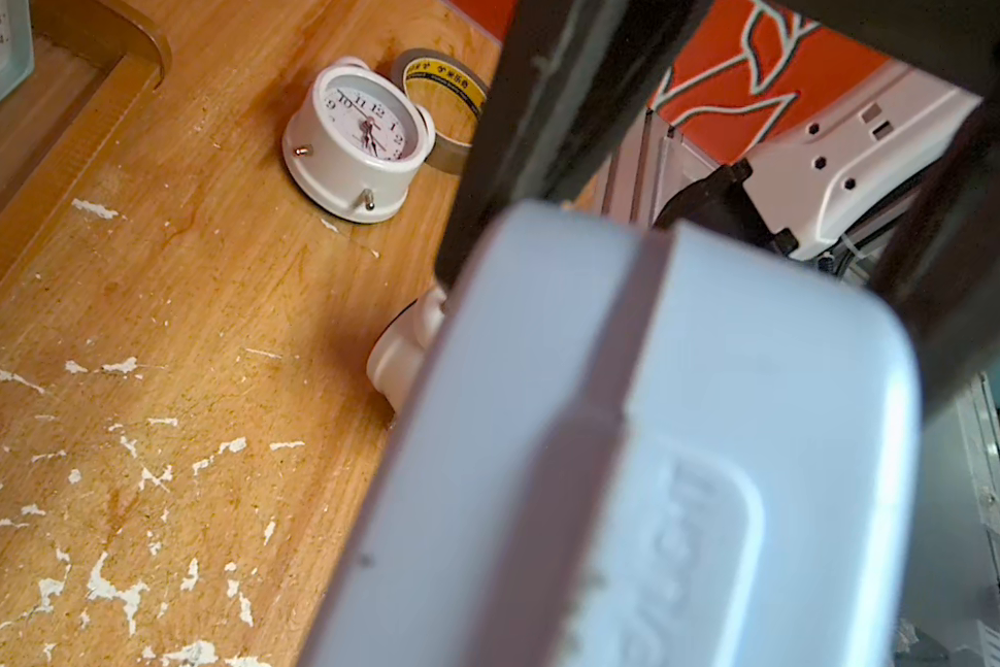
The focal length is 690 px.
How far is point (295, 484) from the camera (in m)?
0.359
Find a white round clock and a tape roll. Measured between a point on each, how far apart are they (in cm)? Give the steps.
White round clock: at (356, 134), depth: about 42.9 cm
Tape roll: at (425, 65), depth: about 53.9 cm
Offset across the image: about 10.2 cm
Depth offset = 53.9 - 42.9 = 11.0 cm
Distance = sqrt(offset across the image^2 + depth offset^2) = sqrt(10.2^2 + 11.0^2) = 15.0 cm
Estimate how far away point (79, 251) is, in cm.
35.5
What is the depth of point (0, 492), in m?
0.293
